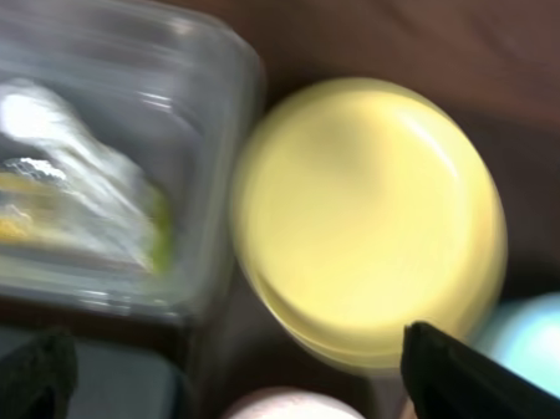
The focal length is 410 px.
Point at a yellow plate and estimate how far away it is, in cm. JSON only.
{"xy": [370, 230], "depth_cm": 28.7}
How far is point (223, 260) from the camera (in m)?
0.273
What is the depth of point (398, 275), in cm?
28.5
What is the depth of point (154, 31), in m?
0.284
